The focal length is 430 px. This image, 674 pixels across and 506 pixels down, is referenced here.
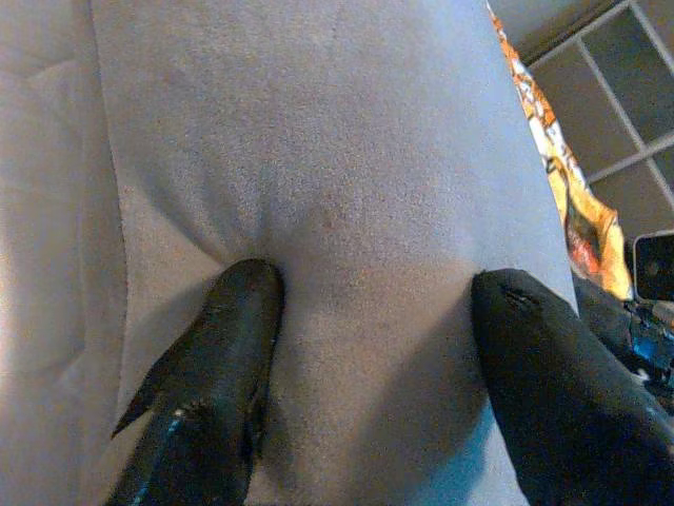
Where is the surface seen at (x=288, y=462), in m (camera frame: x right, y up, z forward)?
(-0.010, -0.039, 0.080)

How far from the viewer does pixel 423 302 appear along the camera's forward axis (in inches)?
3.61

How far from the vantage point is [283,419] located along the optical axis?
0.082 m

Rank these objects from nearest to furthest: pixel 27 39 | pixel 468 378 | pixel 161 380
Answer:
pixel 161 380 < pixel 468 378 < pixel 27 39

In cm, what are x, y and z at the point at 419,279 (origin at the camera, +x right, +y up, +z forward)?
(1.7, -0.6, 9.3)

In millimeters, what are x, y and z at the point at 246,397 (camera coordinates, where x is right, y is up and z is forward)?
(-15, -23, 70)

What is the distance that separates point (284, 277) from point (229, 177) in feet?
0.085

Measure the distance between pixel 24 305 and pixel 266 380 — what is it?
0.112 metres

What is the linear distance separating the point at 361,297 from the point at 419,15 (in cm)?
7.9

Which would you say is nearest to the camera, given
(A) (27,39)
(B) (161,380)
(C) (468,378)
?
(B) (161,380)

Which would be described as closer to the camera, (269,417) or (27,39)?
(269,417)

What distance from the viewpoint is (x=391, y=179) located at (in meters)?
0.098

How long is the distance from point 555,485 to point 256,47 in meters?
0.103

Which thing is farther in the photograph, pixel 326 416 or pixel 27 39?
pixel 27 39

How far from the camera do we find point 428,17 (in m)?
0.118

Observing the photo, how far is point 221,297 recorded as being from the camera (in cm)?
8.6

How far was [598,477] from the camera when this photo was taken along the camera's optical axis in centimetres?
6.0

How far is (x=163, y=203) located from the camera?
0.101m

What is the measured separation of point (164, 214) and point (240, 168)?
0.021 metres

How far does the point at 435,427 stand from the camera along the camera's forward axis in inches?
3.29

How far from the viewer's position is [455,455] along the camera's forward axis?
8.4cm
